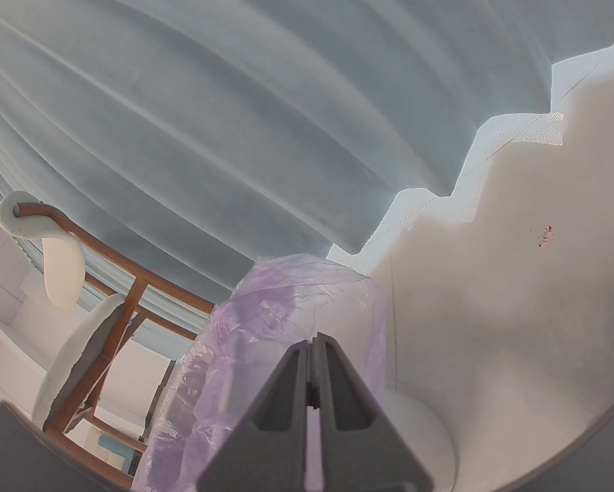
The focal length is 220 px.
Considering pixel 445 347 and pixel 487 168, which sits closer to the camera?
pixel 445 347

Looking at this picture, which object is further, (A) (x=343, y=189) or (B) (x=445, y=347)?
(A) (x=343, y=189)

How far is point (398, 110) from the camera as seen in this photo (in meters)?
0.26

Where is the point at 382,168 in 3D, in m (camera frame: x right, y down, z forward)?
(0.140, -0.142, 0.389)

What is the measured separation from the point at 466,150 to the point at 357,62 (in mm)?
229

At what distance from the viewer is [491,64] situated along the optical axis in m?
0.20

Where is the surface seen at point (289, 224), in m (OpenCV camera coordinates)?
(-0.041, -0.050, 0.529)

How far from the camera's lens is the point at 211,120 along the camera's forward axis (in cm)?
32.3

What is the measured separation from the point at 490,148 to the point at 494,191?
0.10 meters

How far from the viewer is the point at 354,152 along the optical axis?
38.2cm

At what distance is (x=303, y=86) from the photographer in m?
0.30

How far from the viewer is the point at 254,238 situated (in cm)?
51.6

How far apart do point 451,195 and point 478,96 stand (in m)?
0.18

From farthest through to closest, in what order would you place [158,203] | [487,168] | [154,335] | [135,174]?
[154,335] → [158,203] → [135,174] → [487,168]

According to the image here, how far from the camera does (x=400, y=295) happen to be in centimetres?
34.9

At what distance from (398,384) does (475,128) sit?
1.395 ft

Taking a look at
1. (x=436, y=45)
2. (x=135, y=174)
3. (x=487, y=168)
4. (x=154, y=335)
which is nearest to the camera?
(x=436, y=45)

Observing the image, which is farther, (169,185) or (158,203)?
(158,203)

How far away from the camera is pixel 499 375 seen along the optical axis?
0.536 ft

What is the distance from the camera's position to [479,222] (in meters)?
0.27

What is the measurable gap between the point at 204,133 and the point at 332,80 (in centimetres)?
22.2

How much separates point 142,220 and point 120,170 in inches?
7.27

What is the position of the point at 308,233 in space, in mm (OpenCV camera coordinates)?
(3, -29, 546)
